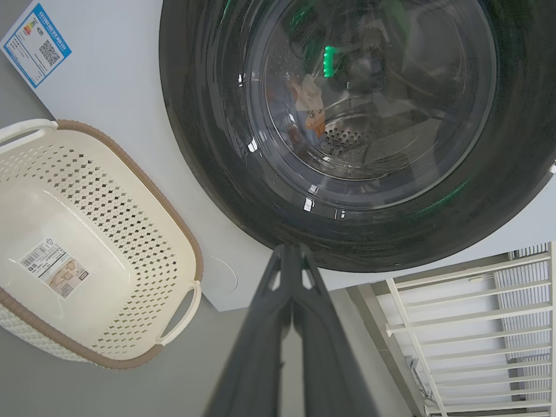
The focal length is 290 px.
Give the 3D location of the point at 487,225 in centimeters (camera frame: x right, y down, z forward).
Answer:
(25.7, 2.1, 32.5)

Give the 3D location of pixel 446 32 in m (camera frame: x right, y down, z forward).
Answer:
(0.184, -0.193, 0.286)

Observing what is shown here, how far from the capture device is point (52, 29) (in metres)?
0.367

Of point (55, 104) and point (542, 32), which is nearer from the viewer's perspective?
point (542, 32)

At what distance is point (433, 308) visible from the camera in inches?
53.77

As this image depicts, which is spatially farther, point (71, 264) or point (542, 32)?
point (71, 264)

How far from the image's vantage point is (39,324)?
0.873 ft

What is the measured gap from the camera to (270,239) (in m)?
0.415

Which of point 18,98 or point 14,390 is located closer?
point 14,390

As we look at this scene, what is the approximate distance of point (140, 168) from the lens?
424 millimetres

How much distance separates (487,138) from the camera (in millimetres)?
298

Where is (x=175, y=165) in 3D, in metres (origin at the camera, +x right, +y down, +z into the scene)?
(-0.156, -0.064, 0.435)

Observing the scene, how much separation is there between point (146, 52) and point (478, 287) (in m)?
1.531

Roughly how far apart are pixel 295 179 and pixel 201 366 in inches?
16.68

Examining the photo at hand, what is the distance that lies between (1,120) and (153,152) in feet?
0.695

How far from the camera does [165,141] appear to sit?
0.414 metres

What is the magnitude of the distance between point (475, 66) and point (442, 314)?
4.674ft

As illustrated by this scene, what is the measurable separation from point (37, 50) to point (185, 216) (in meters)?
0.309

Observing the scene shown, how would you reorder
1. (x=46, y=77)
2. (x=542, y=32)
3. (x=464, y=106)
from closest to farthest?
1. (x=542, y=32)
2. (x=464, y=106)
3. (x=46, y=77)

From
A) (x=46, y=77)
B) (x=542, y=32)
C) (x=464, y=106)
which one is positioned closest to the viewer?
(x=542, y=32)

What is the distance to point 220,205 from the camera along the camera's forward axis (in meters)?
0.409

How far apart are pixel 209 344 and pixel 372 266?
396mm

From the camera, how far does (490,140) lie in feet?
0.973
